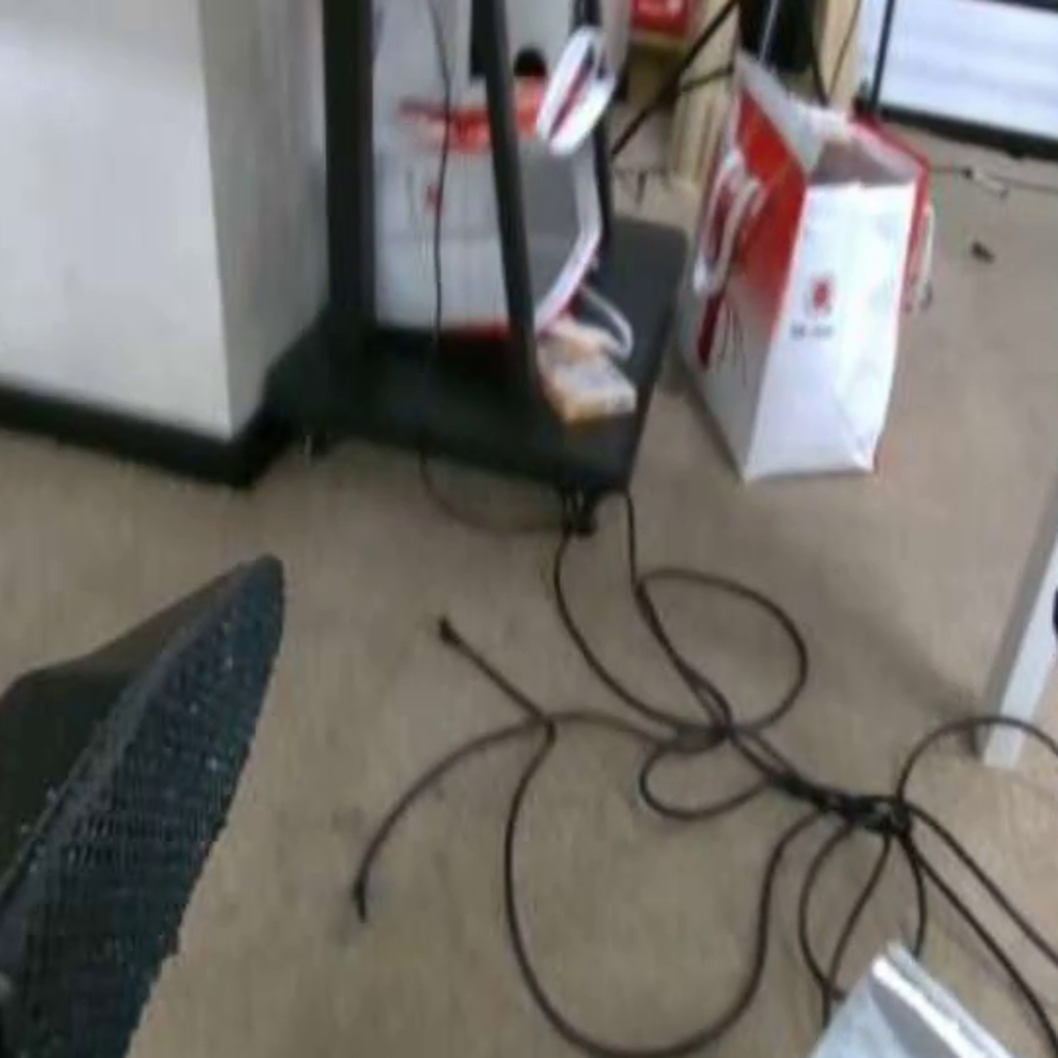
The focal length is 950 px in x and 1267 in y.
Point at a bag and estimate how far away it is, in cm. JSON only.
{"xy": [814, 235], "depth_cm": 108.4}
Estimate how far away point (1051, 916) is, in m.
0.754
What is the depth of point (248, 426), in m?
1.059
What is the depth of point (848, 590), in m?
1.069
